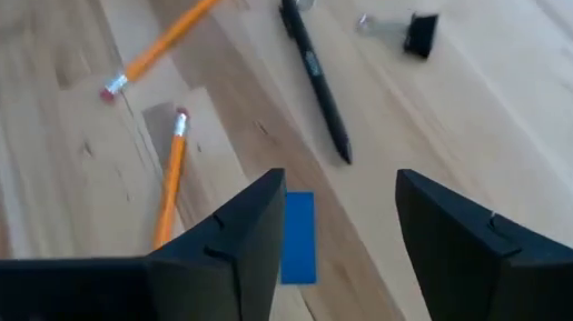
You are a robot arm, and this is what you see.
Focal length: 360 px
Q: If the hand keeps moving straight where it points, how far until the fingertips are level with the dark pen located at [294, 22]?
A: Looks like 18.1 centimeters.
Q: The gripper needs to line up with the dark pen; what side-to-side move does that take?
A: I'd say 2.4 centimeters left.
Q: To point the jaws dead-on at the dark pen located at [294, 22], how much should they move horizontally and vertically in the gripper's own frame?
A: Move the gripper 2.4 centimeters left and 3.0 centimeters up.
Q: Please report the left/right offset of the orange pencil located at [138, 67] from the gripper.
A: Should be 13.2 centimeters left.
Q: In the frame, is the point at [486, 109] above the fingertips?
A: Yes.
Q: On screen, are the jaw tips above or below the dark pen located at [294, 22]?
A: In the image, the jaw tips are below the dark pen located at [294, 22].
